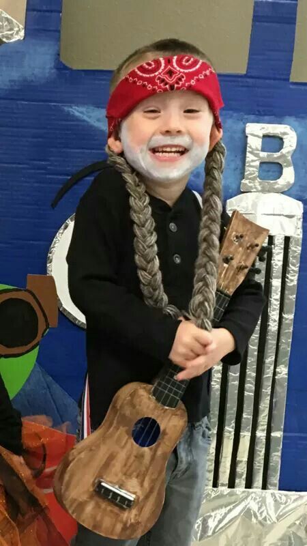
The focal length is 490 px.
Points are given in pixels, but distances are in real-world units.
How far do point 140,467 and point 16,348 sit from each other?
0.65 meters

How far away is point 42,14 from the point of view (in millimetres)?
1257

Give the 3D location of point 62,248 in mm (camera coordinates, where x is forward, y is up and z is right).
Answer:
(1345, 66, -248)

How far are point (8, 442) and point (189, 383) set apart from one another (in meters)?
0.53

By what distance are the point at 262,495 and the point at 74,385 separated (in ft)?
2.10

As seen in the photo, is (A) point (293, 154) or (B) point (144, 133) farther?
(A) point (293, 154)

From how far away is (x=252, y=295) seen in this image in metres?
0.93

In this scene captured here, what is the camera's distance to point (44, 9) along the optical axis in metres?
1.25

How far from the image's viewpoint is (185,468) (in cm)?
92

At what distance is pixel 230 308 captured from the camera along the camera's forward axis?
0.91 m

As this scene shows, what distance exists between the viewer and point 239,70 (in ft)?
4.31

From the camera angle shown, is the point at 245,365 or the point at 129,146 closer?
the point at 129,146

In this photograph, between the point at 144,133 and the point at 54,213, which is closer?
the point at 144,133

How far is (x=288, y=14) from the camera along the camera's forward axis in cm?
130

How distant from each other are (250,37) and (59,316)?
0.90 m

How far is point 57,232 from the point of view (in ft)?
4.42

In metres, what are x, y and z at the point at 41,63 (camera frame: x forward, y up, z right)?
(1.28, 0.54, -0.29)

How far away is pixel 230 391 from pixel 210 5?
3.40ft

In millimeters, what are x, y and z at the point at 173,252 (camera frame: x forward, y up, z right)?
(873, 36, 36)

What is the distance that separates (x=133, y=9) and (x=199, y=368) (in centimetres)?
95

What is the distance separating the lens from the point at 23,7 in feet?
4.07
